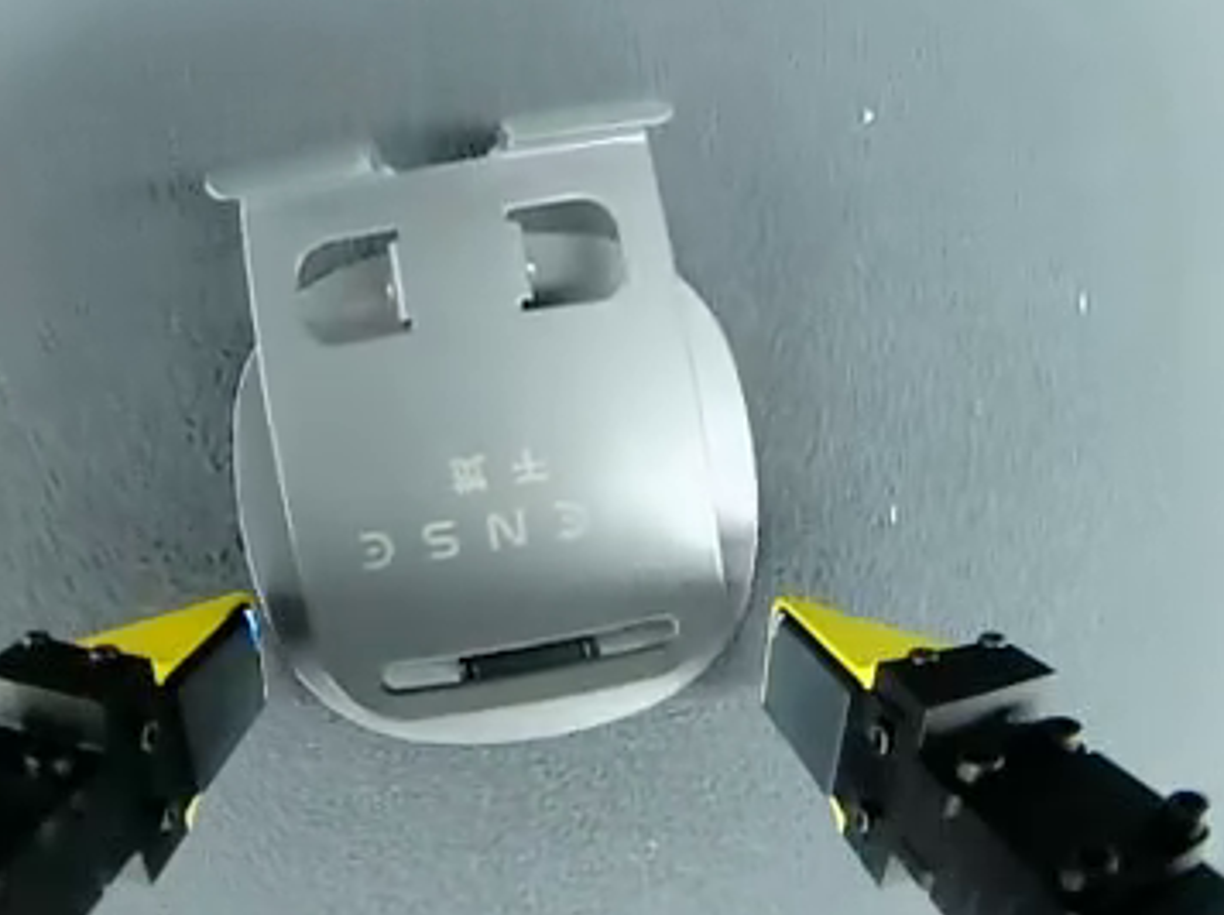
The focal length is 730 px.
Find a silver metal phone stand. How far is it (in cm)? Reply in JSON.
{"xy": [498, 440], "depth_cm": 9.6}
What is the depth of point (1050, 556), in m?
0.117
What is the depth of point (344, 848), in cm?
10.8
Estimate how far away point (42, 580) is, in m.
0.106
